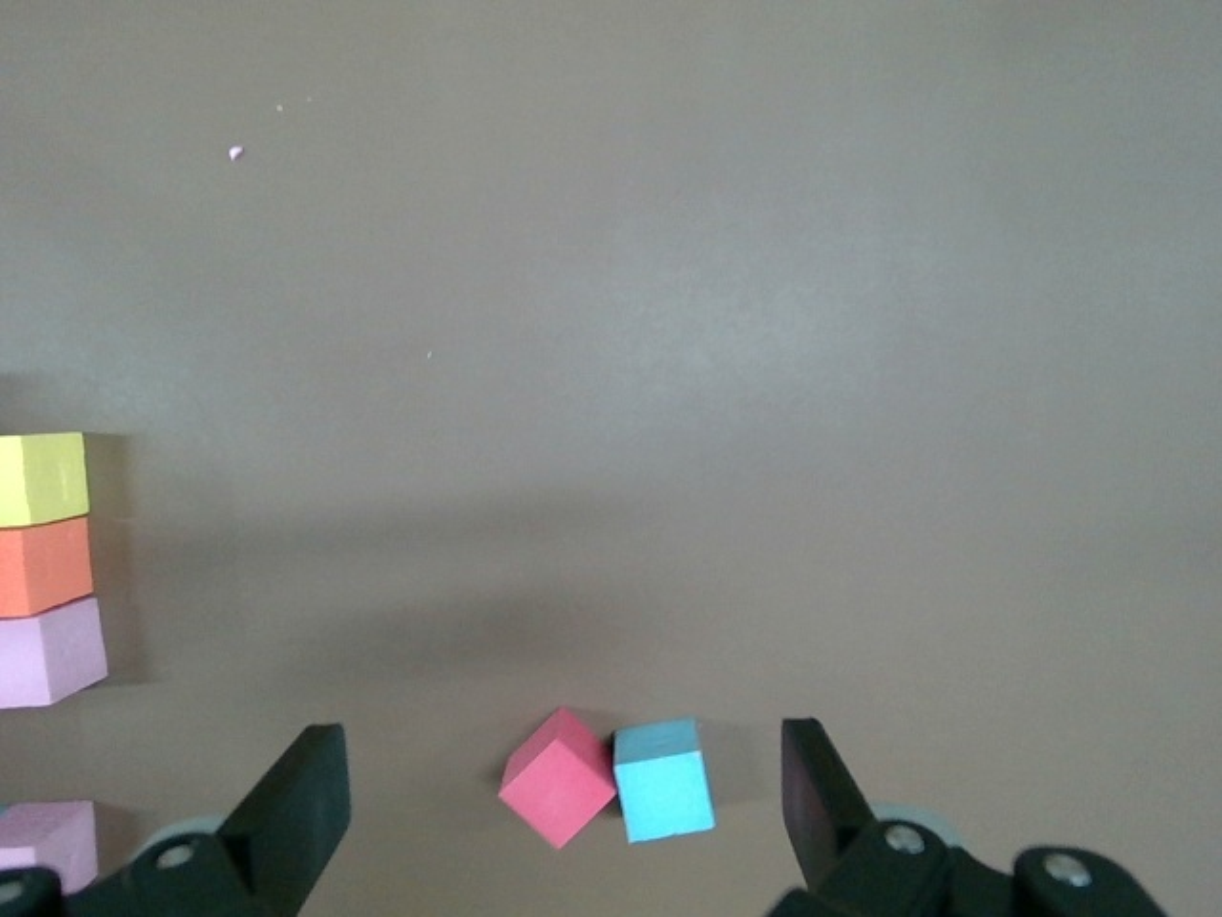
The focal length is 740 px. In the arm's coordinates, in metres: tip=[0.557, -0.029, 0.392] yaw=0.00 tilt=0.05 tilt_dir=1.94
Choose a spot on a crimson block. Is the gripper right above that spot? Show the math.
Crimson block: at (558, 784)
Spot straight below the gripper: (606, 505)
Error right in the picture ≈ -0.034 m
Error up in the picture ≈ -0.190 m
Picture right, in the arm's axes = (cos(yaw), sin(yaw)) = (cos(0.00), sin(0.00)) = (1.000, 0.000)
Picture up, in the arm's axes = (-sin(yaw), cos(yaw)) = (0.000, 1.000)
Move = error right * picture right + error up * picture up = -0.034 * (1.000, 0.000) + (-0.190) * (0.000, 1.000) = (-0.034, -0.190) m
New position = tip + move = (0.557, -0.029) + (-0.034, -0.190) = (0.523, -0.219) m
Distance to move = sqrt((-0.034)^2 + (-0.190)^2) = 0.193 m
Lined up (within 0.02 m)? 0.193 >= 0.02, so no
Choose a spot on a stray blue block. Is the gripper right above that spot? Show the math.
Stray blue block: at (659, 759)
Spot straight below the gripper: (606, 505)
Error right in the picture ≈ 0.037 m
Error up in the picture ≈ -0.176 m
Picture right, in the arm's axes = (cos(yaw), sin(yaw)) = (cos(0.00), sin(0.00)) = (1.000, 0.000)
Picture up, in the arm's axes = (-sin(yaw), cos(yaw)) = (0.000, 1.000)
Move = error right * picture right + error up * picture up = 0.037 * (1.000, 0.000) + (-0.176) * (0.000, 1.000) = (0.037, -0.176) m
New position = tip + move = (0.557, -0.029) + (0.037, -0.176) = (0.594, -0.205) m
Distance to move = sqrt(0.037^2 + (-0.176)^2) = 0.180 m
Lined up (within 0.02 m)? 0.180 >= 0.02, so no
